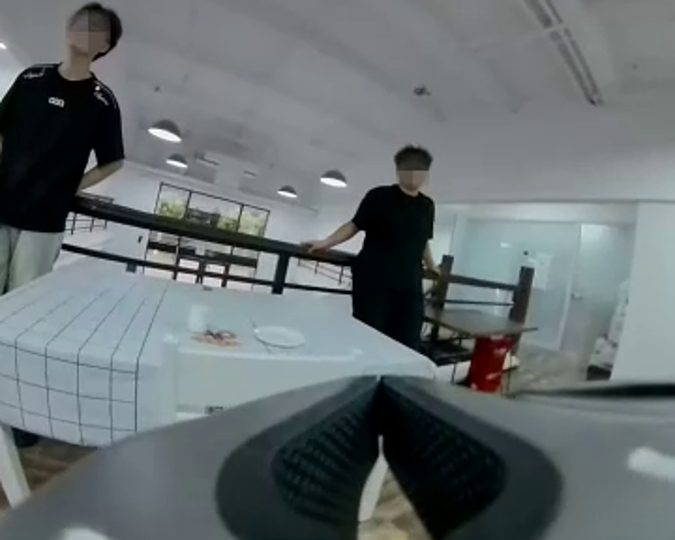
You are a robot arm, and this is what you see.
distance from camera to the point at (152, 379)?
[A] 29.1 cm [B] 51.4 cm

[B] 51.4 cm

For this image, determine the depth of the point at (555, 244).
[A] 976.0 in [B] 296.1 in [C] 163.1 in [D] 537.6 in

[C] 163.1 in

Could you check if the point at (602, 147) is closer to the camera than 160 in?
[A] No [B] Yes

[B] Yes

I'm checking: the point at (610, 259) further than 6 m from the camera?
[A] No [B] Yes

[A] No

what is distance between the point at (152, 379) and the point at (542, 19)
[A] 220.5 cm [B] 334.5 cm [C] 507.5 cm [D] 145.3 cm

[B] 334.5 cm

